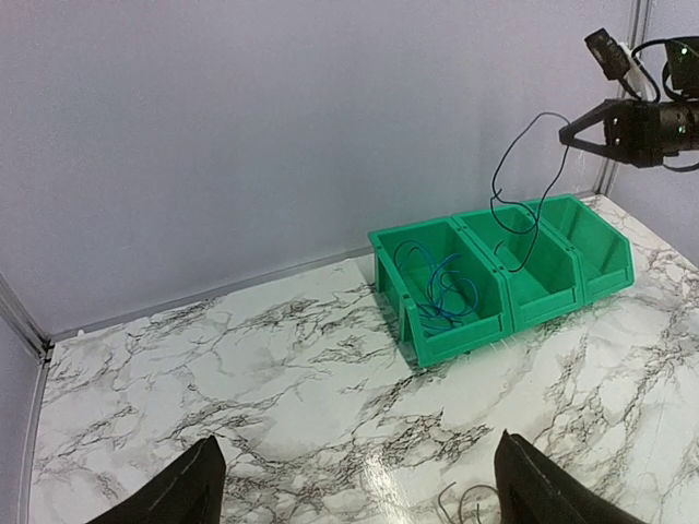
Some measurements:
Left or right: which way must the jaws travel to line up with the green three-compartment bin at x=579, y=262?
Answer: From the hand's current position, the green three-compartment bin at x=579, y=262 is to the right.
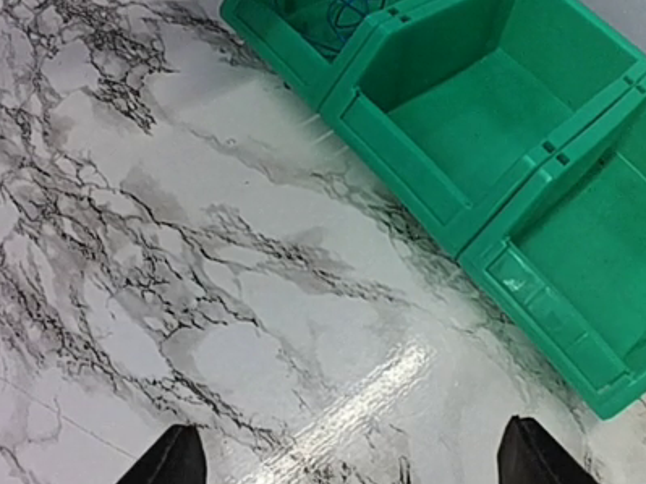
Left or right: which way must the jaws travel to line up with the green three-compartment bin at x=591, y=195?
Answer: From the hand's current position, the green three-compartment bin at x=591, y=195 is to the right.
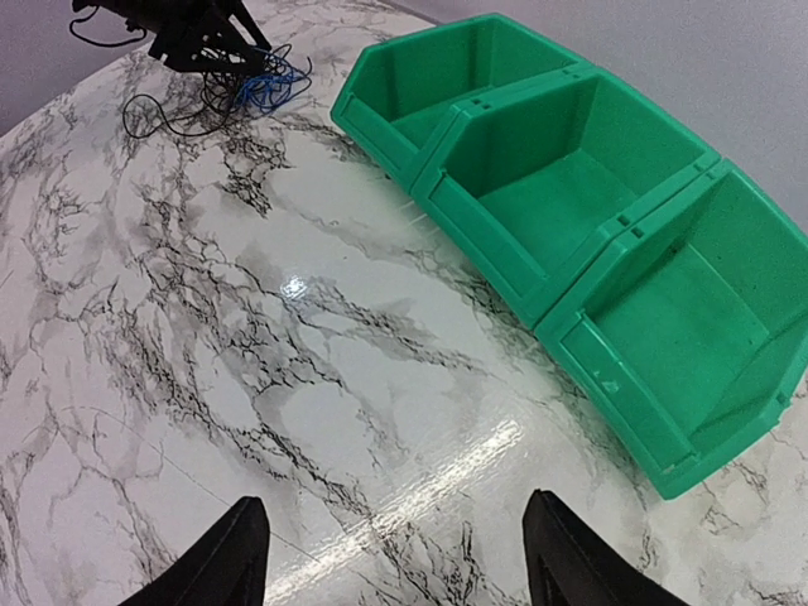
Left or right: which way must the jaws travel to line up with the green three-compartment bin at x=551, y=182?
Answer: From the hand's current position, the green three-compartment bin at x=551, y=182 is to the right.
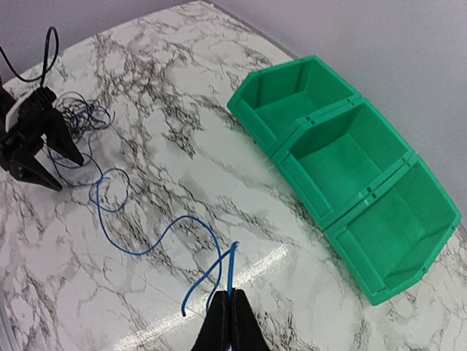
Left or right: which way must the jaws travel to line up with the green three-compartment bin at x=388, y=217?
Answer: From the hand's current position, the green three-compartment bin at x=388, y=217 is to the right.
